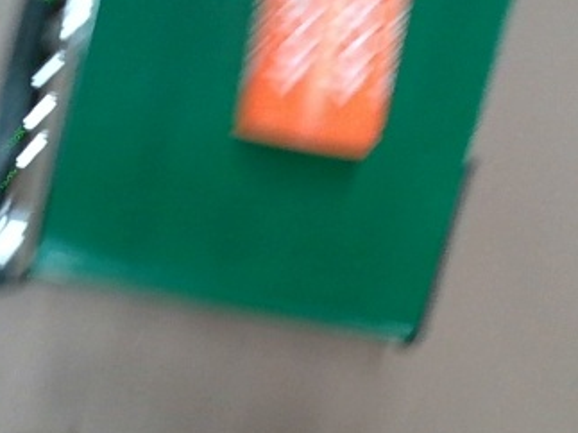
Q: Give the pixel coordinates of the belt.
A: 217,127
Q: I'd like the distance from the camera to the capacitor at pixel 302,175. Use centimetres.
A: Not visible.
